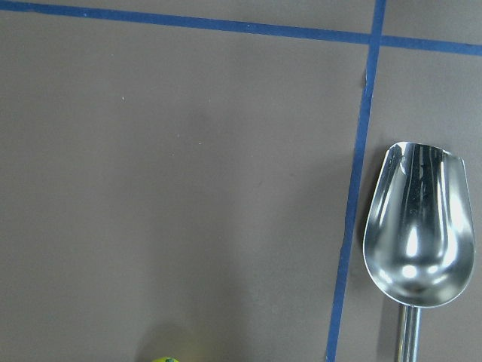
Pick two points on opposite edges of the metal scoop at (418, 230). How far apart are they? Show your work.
Actual size ~ 20.2 cm
Opposite edges: (418, 143), (418, 345)
Apparent size = 345 - 143 = 202 px
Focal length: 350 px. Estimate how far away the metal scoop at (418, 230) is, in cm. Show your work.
Depth = focal length * actual size / apparent size = 350 * 20.2 / 202 = 35.0 cm
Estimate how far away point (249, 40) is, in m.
0.34
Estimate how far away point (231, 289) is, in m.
0.36
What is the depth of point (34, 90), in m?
0.35
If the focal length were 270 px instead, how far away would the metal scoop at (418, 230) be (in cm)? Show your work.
Depth = focal length * actual size / apparent size = 270 * 20.2 / 202 = 27.0 cm
